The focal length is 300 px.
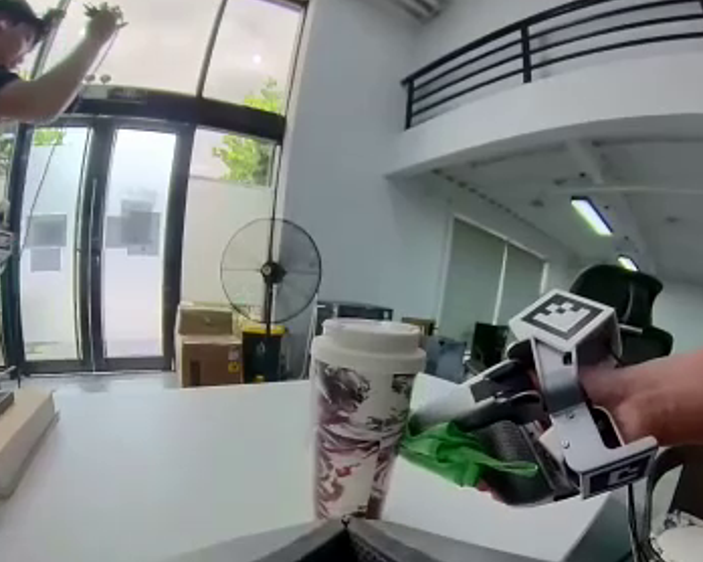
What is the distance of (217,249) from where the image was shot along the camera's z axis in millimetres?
3027

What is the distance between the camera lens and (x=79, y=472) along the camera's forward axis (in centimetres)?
22.8

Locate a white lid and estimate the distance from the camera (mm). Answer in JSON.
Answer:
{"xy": [368, 336], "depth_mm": 203}

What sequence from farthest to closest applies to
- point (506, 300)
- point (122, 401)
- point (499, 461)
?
point (506, 300), point (122, 401), point (499, 461)

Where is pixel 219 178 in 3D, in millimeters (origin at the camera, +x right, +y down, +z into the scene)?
(-1315, -1086, 3044)

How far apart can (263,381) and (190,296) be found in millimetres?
1152

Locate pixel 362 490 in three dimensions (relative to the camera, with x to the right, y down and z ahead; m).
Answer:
(0.010, 0.162, 0.201)

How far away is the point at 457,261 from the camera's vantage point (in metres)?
4.544

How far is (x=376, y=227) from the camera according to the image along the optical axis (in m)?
3.710

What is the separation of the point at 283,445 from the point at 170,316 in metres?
2.899

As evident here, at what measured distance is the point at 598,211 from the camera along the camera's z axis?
120.63 inches

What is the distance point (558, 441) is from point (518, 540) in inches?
6.67

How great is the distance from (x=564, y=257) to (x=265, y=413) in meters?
7.671

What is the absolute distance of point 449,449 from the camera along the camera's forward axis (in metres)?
0.201

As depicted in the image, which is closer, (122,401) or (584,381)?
(584,381)

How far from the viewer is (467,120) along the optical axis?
9.209 feet

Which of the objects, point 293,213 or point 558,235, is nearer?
point 293,213

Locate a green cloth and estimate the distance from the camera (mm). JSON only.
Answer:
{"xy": [459, 453], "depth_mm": 198}

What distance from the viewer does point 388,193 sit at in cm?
378.5
